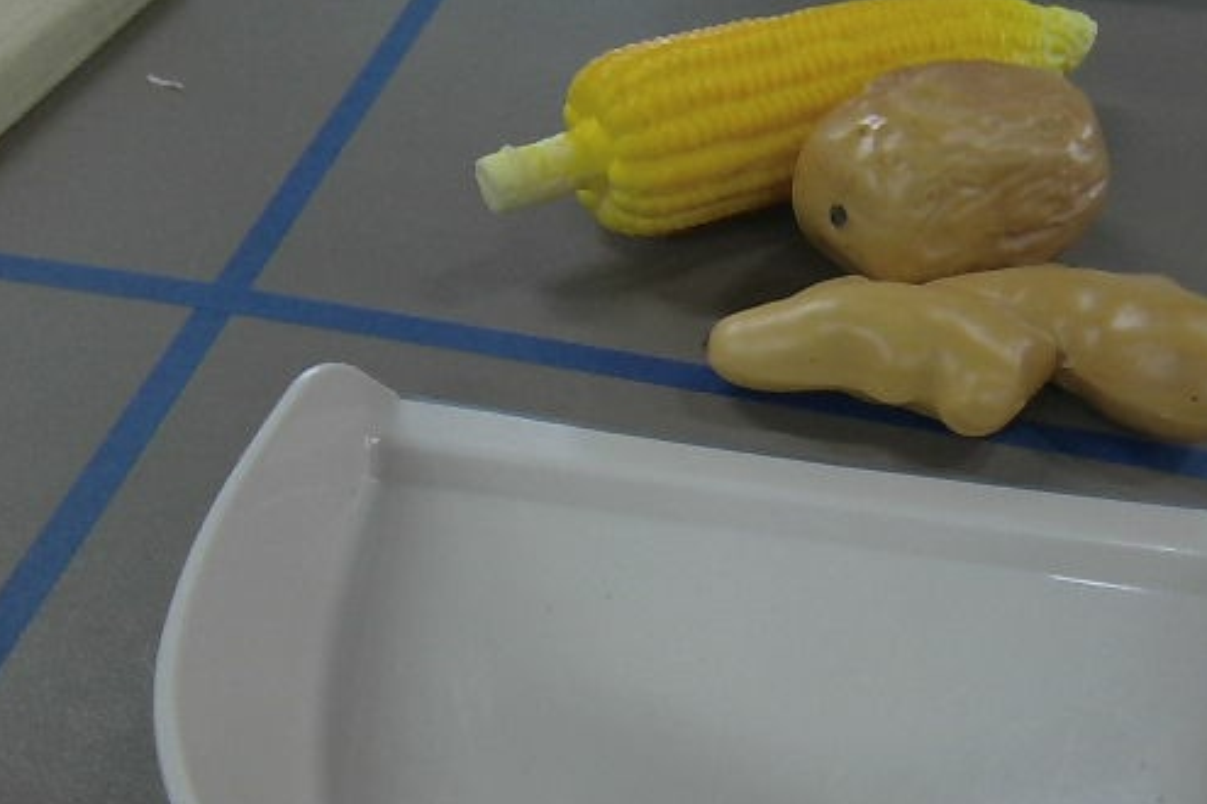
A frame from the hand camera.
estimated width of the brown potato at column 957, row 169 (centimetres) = 5.6
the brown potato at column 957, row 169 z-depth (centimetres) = 28.0
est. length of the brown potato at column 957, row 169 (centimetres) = 8.1
